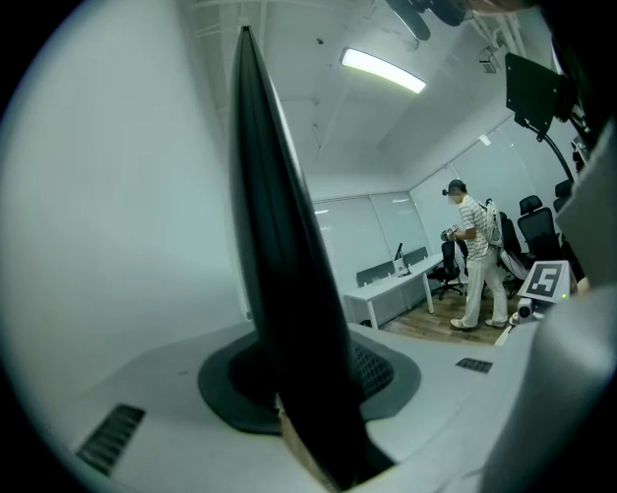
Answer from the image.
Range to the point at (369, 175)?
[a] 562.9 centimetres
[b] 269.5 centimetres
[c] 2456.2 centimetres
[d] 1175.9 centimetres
b
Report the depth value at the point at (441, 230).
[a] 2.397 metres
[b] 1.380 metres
a
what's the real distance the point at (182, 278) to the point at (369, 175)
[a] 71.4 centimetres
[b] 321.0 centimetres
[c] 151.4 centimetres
b
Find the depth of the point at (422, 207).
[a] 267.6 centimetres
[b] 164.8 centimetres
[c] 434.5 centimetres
a
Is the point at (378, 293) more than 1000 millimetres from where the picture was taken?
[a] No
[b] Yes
b
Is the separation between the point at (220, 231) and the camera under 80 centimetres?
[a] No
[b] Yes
a
